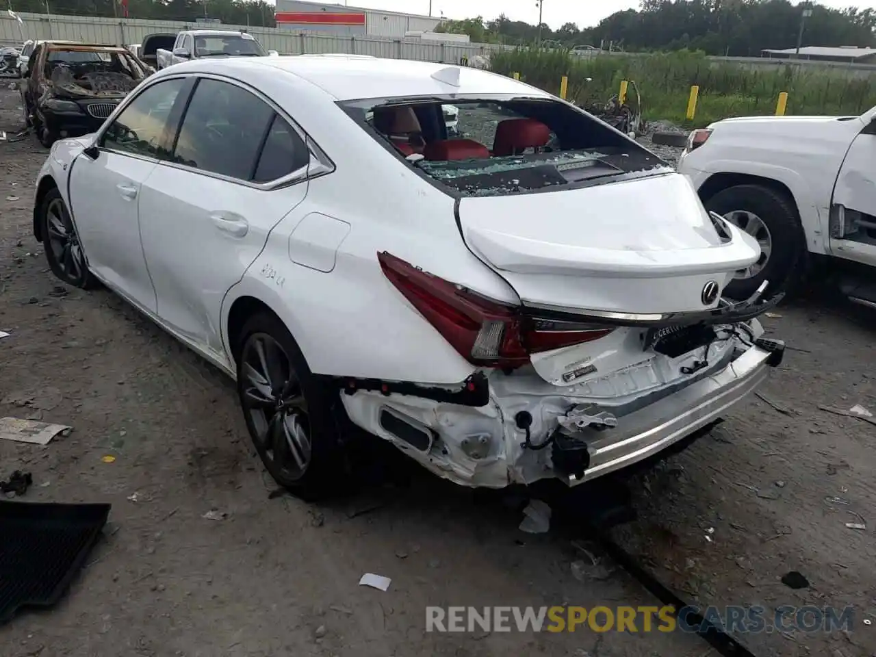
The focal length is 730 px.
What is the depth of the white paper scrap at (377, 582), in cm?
273.2
